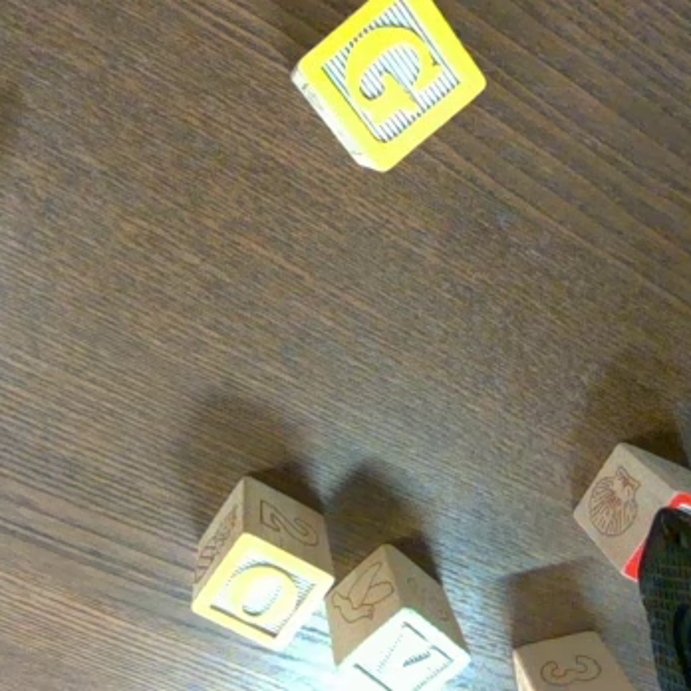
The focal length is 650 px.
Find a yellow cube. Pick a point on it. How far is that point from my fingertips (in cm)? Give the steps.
Where the fingertips would meet: at (278, 562), depth ≈ 9.5 cm
Yellow cube: at (388, 78), depth ≈ 14.0 cm
Ahead = object depth - fingertip depth = 14.0 - 9.5 = 4.5 cm
Right of the fingertips ≈ 2.3 cm
Down from the fingertips ≈ -8.9 cm
Distance = sqrt(ahead^2 + right^2 + down^2) = sqrt(4.5^2 + 2.3^2 + (-8.9)^2) = 10.2 cm
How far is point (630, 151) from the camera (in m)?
0.177
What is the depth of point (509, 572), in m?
0.217
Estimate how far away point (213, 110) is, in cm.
16.9
